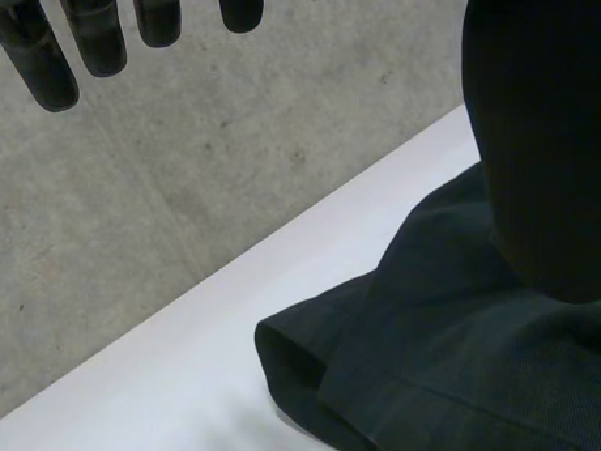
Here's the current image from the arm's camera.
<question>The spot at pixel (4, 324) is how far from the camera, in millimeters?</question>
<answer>Approximately 582 mm</answer>
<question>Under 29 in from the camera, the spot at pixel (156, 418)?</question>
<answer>Yep</answer>
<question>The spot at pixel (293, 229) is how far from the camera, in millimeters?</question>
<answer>Approximately 704 mm</answer>
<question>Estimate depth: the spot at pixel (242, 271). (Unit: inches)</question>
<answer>Approximately 25.2 in</answer>
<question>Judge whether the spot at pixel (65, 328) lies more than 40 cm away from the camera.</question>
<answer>Yep</answer>
